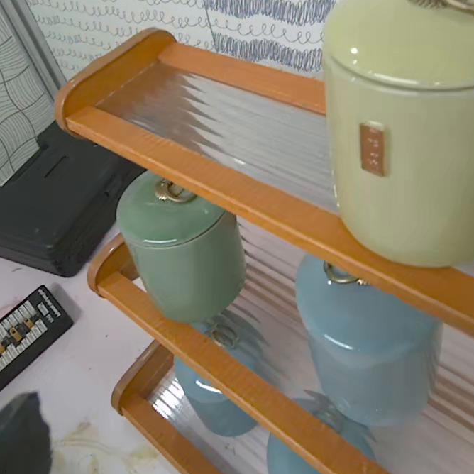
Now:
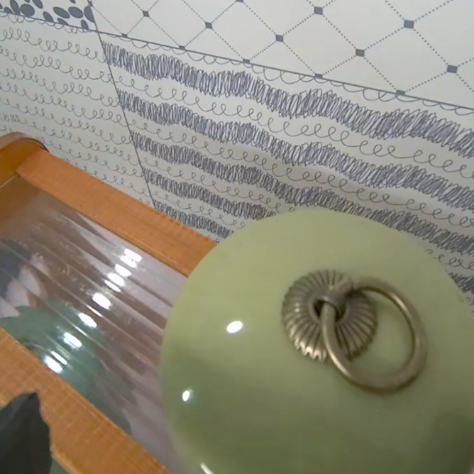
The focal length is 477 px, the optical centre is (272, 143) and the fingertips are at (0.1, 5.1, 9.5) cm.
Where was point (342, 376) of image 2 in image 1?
[450, 7]
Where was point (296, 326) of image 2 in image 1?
out of view
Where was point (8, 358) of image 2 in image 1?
[180, 156]
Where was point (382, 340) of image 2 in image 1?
out of view
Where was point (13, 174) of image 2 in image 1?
[155, 60]
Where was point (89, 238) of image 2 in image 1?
[222, 97]
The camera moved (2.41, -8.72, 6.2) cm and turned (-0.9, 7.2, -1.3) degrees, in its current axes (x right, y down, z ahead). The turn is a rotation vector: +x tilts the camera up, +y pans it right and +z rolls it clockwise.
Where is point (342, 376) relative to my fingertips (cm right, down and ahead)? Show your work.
Match in image 1: (450, 7)
Lens distortion: small, but non-square pixels can throw off triangulation
Depth by eye ≈ 9.9 cm
Right of the camera ≈ 1.4 cm
Down from the camera ≈ 4.5 cm
From the fingertips = (right, down, depth) - fingertips = (1.4, 4.5, 9.9) - (0.1, 5.1, 9.5) = (1.3, -0.6, 0.4) cm
Would closing now pinch that exact spot? maybe
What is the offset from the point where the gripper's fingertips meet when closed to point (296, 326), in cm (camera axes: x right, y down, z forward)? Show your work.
Match in image 1: out of view, so can't triangulate
Depth by eye ≈ 10.8 cm
Right of the camera ≈ 0.5 cm
Down from the camera ≈ 3.9 cm
From the fingertips = (right, down, depth) - fingertips = (0.5, 3.9, 10.8) - (0.1, 5.1, 9.5) = (0.4, -1.2, 1.3) cm
Would closing now pinch that exact spot? no
